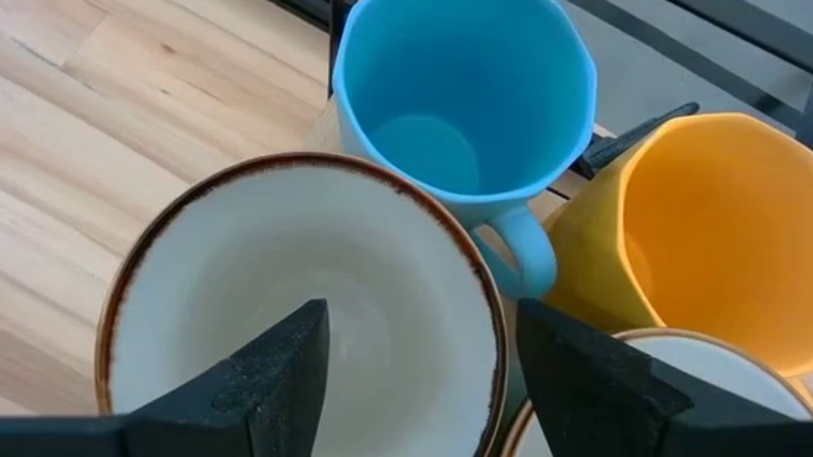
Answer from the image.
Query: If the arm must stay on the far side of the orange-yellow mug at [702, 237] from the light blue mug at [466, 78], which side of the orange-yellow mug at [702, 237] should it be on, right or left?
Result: right
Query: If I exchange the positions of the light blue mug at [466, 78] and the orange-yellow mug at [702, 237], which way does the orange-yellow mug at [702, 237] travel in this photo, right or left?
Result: left
